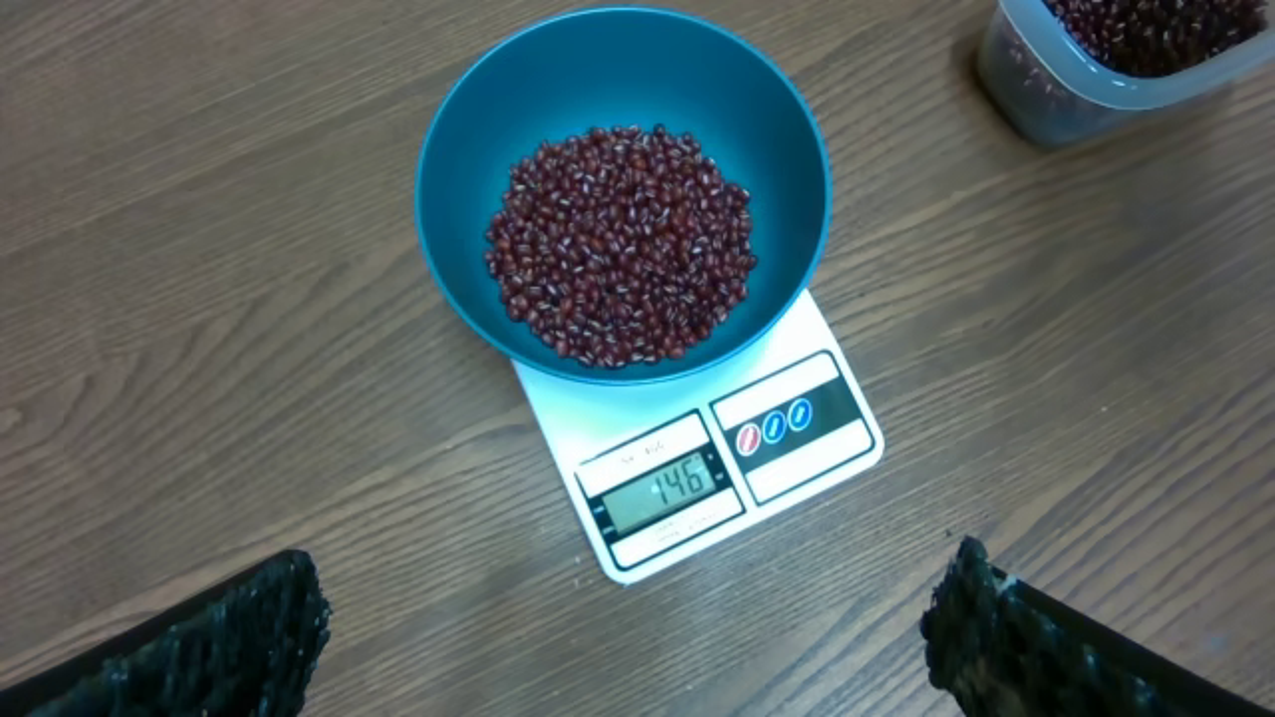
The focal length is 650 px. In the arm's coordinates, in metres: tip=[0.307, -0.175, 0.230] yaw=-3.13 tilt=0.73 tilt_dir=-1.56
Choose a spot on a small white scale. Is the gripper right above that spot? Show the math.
Small white scale: at (692, 455)
Spot straight below the gripper: (633, 558)
Gap right in the image ≈ 0.029 m
Gap up in the image ≈ 0.050 m
Image right, in the arm's axes = (cos(yaw), sin(yaw)) = (cos(-3.13), sin(-3.13)) = (-1.000, -0.012)
Image up, in the arm's axes = (-sin(yaw), cos(yaw)) = (0.012, -1.000)
Move = gap right × image right + gap up × image up = 0.029 × (-1.000, -0.012) + 0.050 × (0.012, -1.000) = (-0.028, -0.050) m
New position = tip + move = (0.307, -0.175) + (-0.028, -0.050) = (0.279, -0.225) m
Distance to move = √((-0.028)² + (-0.050)²) = 0.057 m
Lined up (within 0.02 m)? 0.057 ≥ 0.02, so no
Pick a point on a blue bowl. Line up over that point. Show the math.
Blue bowl: at (612, 66)
Spot straight below the gripper: (633, 558)
Gap right in the image ≈ -0.013 m
Gap up in the image ≈ 0.224 m
Image right, in the arm's axes = (cos(yaw), sin(yaw)) = (cos(-3.13), sin(-3.13)) = (-1.000, -0.012)
Image up, in the arm's axes = (-sin(yaw), cos(yaw)) = (0.012, -1.000)
Move = gap right × image right + gap up × image up = -0.013 × (-1.000, -0.012) + 0.224 × (0.012, -1.000) = (0.016, -0.224) m
New position = tip + move = (0.307, -0.175) + (0.016, -0.224) = (0.323, -0.399) m
Distance to move = √(0.016² + (-0.224)²) = 0.225 m
Lined up already (within 0.02 m)? 0.225 ≥ 0.02, so no
